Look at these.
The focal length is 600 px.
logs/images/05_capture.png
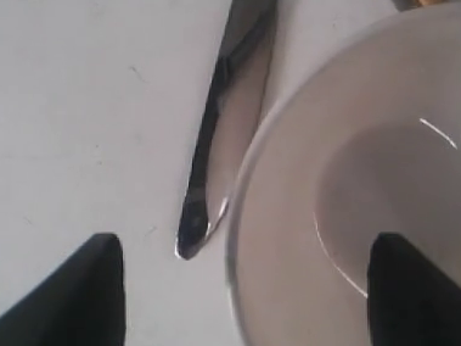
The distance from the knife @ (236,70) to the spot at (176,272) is 0.065 m.
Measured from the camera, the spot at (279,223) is 0.172 m away.
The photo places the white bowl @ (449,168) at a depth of 0.183 m.
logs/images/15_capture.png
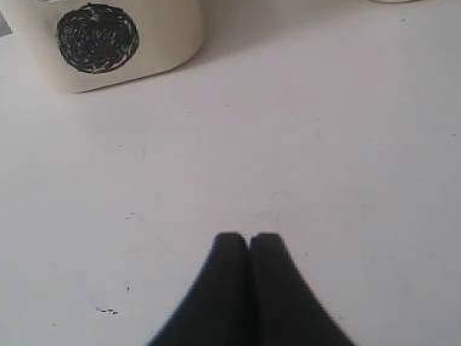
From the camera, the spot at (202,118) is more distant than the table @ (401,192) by 0.113 m.
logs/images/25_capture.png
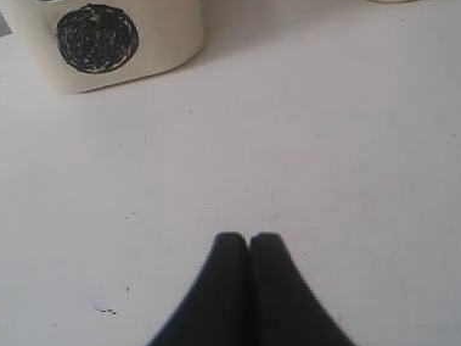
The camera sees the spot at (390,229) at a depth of 0.321 m.
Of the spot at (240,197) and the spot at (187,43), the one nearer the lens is the spot at (240,197).
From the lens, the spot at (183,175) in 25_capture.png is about 0.403 m away.
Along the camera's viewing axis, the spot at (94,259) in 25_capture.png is 0.359 m out.
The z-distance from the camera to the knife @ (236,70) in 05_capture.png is 0.183 m.
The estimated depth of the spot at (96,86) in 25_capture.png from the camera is 0.521 m.
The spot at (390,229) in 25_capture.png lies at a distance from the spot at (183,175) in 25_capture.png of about 0.146 m.
